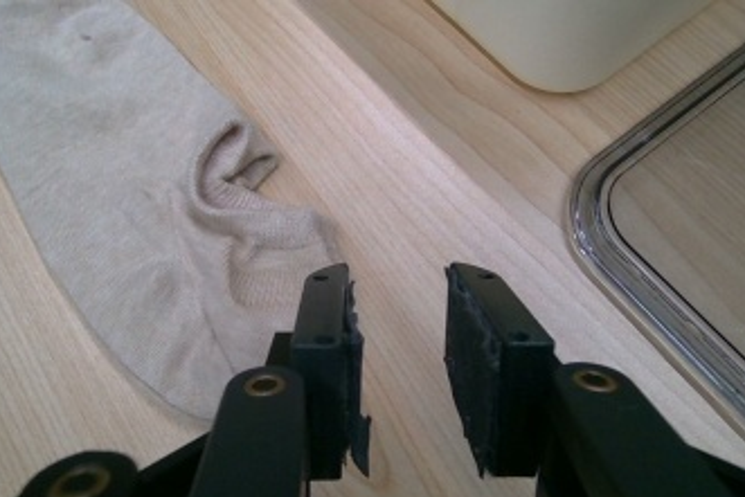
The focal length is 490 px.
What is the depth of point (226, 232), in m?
0.170
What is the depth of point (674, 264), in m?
0.165
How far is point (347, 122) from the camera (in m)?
0.185
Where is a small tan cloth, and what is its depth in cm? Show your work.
Pixel: (133, 158)
Edges: (46, 258), (229, 102)
Size in the image = √((229 − 46)² + (258 − 102)²) = 240 px
Actual size ≈ 8.6 cm
Distance = focal length × actual size ÷ size in the image = 490 × 8.6 ÷ 240 = 17.6 cm
